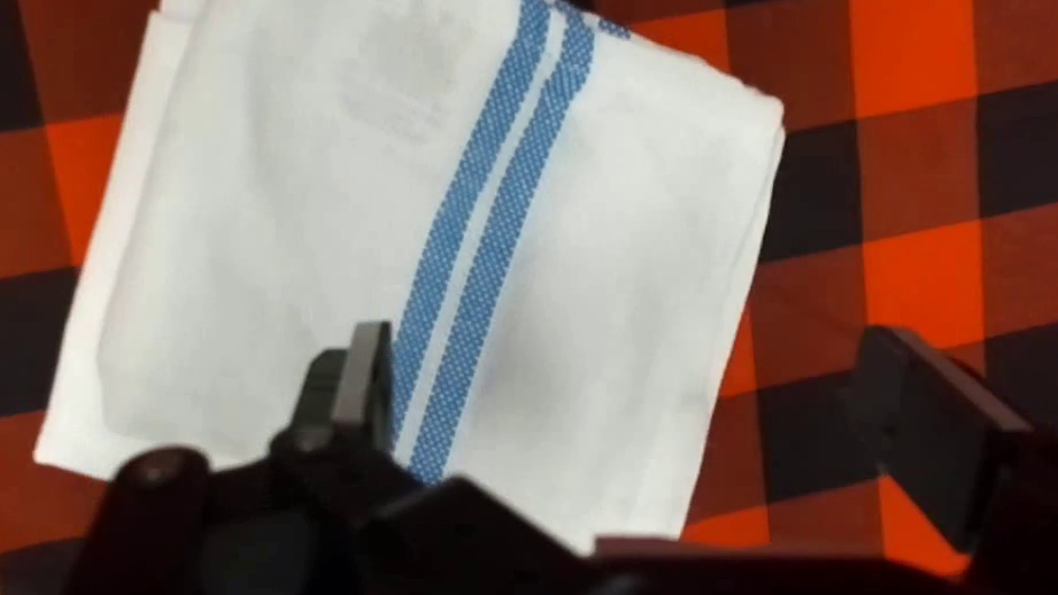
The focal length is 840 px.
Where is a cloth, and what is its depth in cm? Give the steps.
Location: (452, 163)
Edge pixels: (160, 135), (743, 297)
Size in pixels = sqrt((743 - 160)**2 + (297 - 135)**2) = 605 px
Real size ~ 16.4 cm
Distance = focal length * real size / size in pixels = 840 * 16.4 / 605 = 22.8 cm
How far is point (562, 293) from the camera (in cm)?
23.3
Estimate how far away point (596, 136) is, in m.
0.23
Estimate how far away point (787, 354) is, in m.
0.28
